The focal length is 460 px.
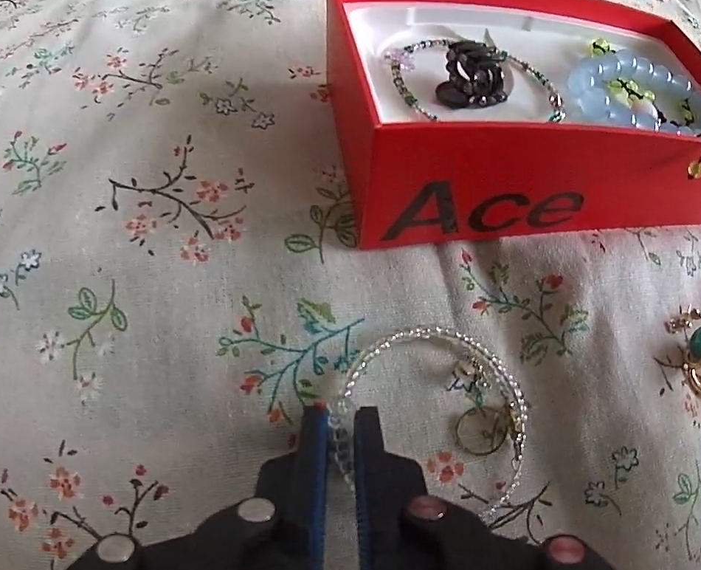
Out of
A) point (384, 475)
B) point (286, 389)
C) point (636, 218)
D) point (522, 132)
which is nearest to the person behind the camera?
point (384, 475)

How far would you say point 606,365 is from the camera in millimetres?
134

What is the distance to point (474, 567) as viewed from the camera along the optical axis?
5.9 cm

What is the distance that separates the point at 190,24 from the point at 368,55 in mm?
128

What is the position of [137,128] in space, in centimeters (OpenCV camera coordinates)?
(-8.6, -6.5, 16.5)

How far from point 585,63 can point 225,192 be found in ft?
0.486

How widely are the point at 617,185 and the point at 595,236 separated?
29 mm

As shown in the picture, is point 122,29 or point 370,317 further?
point 122,29

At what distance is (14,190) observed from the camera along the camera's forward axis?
0.153 meters

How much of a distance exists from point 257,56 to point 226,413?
0.512 feet

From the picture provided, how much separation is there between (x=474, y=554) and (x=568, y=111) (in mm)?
143

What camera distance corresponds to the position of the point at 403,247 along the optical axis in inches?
6.14

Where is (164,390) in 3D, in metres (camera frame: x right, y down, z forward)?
(-0.056, 0.031, 0.127)

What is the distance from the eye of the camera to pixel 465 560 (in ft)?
0.199

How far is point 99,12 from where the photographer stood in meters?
0.220

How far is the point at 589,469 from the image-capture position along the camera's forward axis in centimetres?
12.2

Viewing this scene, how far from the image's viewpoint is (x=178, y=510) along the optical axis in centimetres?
11.1

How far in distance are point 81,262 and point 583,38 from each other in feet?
0.731

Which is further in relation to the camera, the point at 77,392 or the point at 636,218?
the point at 636,218

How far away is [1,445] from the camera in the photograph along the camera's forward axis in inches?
4.26

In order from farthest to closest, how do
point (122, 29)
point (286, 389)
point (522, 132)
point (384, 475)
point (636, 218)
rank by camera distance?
point (122, 29) → point (636, 218) → point (286, 389) → point (522, 132) → point (384, 475)

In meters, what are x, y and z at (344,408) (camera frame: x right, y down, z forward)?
(-0.002, 0.036, 0.129)

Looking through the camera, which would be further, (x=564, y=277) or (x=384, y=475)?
(x=564, y=277)
